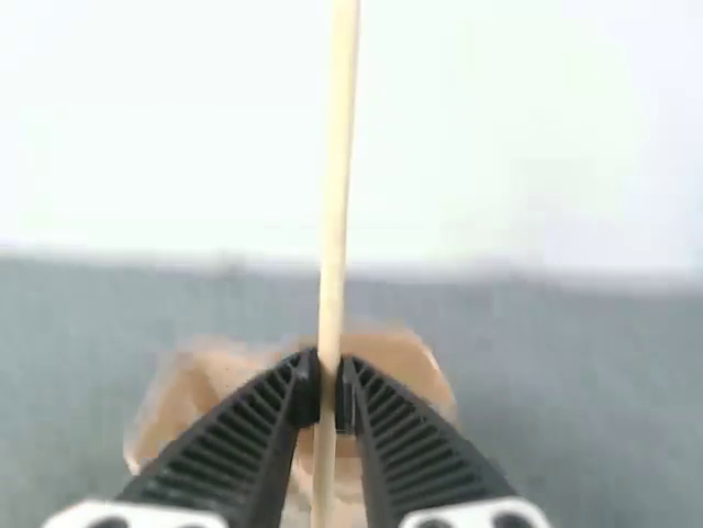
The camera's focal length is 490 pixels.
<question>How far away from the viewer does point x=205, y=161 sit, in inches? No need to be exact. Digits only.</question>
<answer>19</answer>
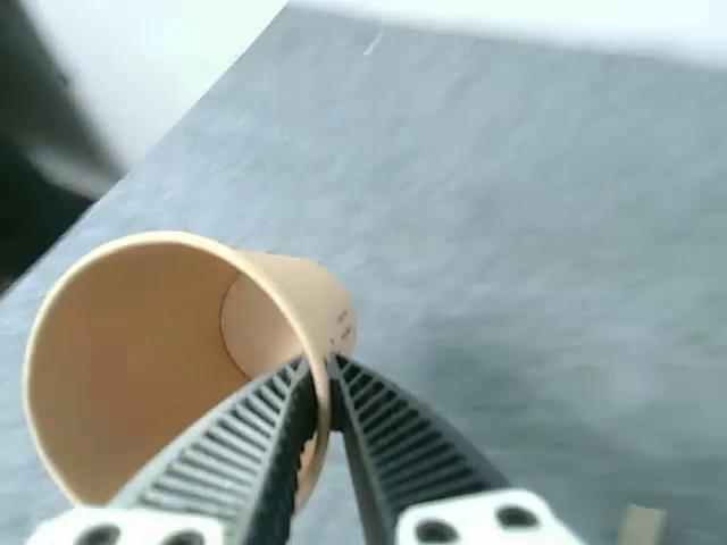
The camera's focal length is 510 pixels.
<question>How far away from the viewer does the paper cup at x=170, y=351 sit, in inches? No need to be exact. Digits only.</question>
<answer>7</answer>
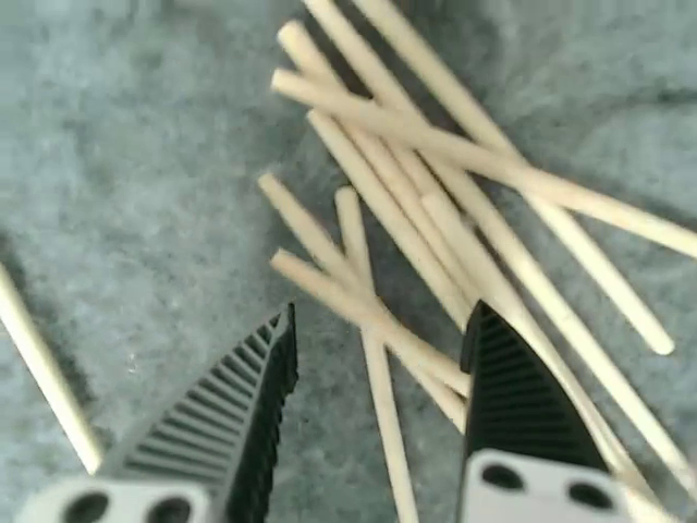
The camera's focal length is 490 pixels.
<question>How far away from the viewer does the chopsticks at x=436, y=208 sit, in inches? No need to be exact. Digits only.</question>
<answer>5</answer>
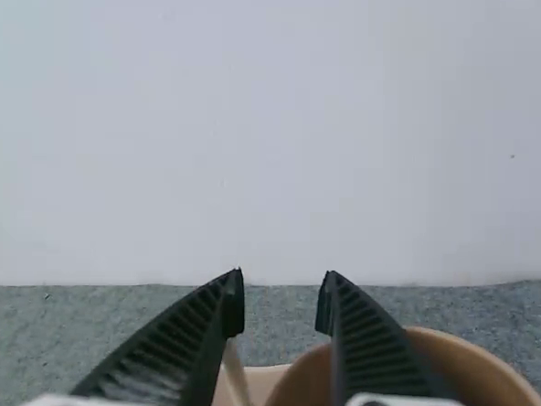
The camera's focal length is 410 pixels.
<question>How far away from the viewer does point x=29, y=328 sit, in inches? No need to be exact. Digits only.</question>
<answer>19</answer>
